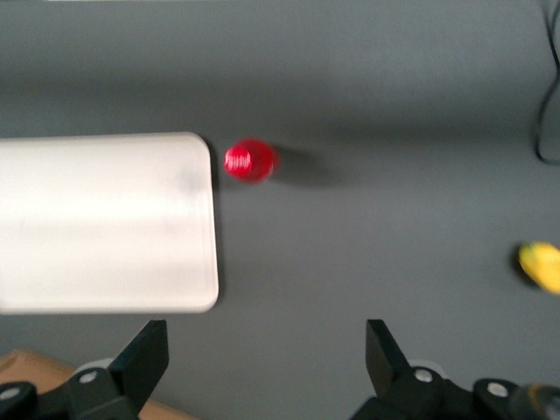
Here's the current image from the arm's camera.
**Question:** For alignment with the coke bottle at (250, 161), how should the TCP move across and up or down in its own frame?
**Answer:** left: 2.3 centimetres, then up: 7.8 centimetres

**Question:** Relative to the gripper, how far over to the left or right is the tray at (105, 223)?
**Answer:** left: 26.0 centimetres

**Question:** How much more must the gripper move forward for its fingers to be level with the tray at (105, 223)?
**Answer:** 34.8 centimetres

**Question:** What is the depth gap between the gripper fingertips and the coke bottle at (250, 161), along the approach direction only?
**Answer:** 18.1 centimetres

